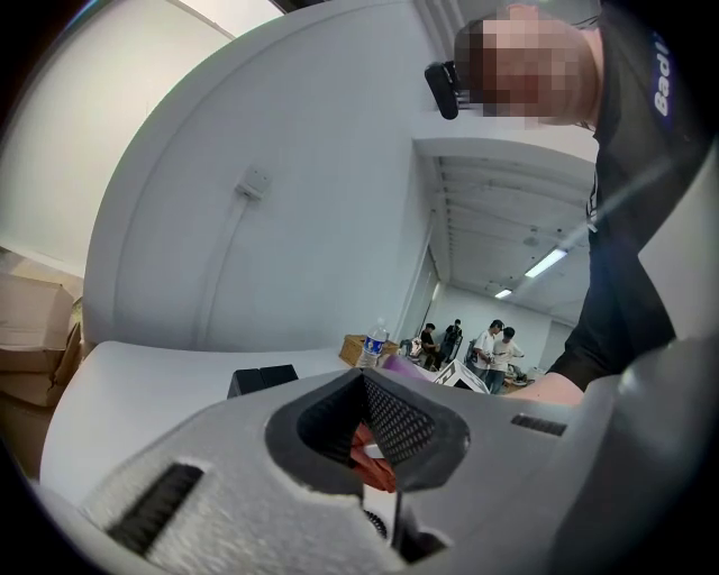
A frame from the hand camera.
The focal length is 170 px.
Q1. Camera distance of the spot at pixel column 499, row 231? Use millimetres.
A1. About 1974 millimetres.

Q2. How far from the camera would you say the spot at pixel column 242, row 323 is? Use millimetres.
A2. 508 millimetres, roughly.

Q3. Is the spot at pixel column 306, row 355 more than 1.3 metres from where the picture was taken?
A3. Nope.

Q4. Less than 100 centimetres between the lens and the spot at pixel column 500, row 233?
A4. Nope.

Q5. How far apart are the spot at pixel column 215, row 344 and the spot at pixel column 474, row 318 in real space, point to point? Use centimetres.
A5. Approximately 485.1 centimetres.

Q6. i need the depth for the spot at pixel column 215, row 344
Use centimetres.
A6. It's roughly 43.6 centimetres from the lens.

